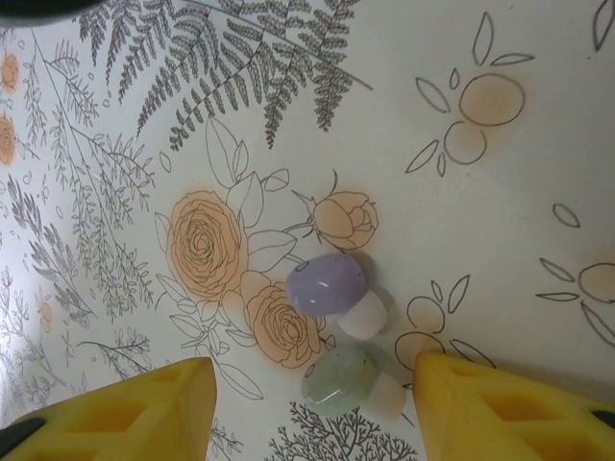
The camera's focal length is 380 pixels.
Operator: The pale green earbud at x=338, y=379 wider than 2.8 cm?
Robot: nope
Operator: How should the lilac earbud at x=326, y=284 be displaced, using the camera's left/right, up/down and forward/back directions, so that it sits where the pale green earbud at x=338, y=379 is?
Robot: right 0.3 cm, then down 2.5 cm, then forward 0.4 cm
